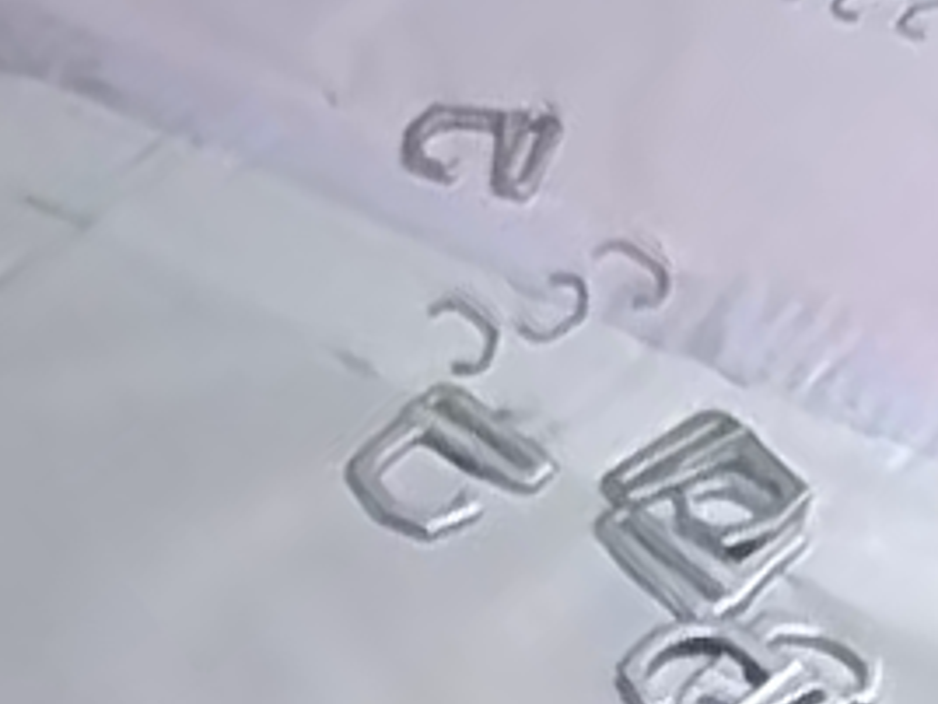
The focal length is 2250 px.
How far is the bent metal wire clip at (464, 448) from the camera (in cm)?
65.3
